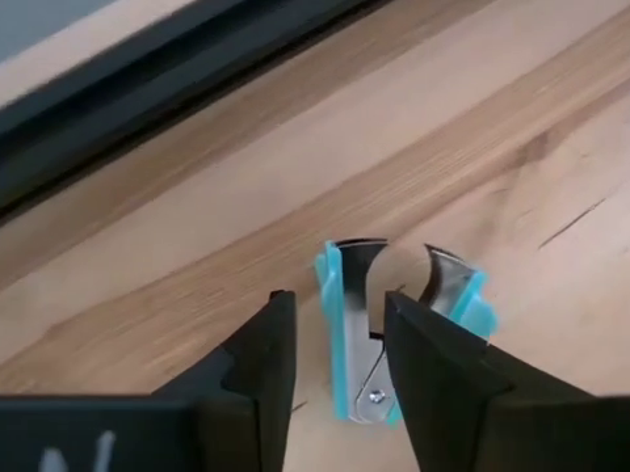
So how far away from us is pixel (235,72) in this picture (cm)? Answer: 11.8
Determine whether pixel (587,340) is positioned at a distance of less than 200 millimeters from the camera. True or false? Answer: true
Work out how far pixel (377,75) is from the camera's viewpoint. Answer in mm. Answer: 136
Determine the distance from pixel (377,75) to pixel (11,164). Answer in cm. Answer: 10.7
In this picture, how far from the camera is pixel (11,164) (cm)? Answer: 10.6
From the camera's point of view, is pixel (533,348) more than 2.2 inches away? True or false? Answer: true
